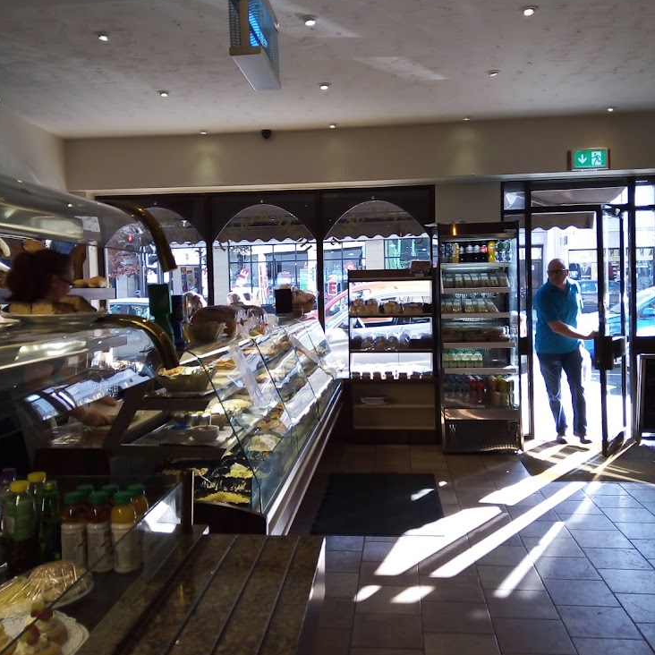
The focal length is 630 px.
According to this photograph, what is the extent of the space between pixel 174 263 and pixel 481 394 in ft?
18.4

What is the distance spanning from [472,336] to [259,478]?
423 cm

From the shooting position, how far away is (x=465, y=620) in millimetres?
3332

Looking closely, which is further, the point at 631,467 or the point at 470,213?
the point at 470,213

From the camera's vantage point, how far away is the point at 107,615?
171cm

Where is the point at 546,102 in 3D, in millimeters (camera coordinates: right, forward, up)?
(2127, 6133, 2189)

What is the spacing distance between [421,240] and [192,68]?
3.47 m

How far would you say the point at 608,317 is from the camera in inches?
282

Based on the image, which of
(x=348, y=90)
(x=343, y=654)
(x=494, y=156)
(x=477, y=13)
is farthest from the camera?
(x=494, y=156)

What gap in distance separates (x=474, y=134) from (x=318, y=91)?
202 centimetres

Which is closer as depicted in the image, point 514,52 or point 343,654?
point 343,654

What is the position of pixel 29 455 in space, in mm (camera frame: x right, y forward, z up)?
(-1339, 2853, -576)

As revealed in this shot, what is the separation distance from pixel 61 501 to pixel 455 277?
211 inches

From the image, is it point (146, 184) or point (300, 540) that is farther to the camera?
point (146, 184)

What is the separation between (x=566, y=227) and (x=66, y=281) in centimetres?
658

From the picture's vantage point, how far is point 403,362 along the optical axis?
7567 mm

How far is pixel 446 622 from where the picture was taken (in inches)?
131

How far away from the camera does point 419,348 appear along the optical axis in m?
7.21

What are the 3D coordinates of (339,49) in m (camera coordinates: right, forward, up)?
(0.09, 4.65, 2.05)

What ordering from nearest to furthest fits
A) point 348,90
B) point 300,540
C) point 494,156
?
point 300,540, point 348,90, point 494,156

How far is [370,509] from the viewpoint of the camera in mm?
5035

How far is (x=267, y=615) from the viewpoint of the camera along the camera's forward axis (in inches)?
71.2

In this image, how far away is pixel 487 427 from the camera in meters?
6.73
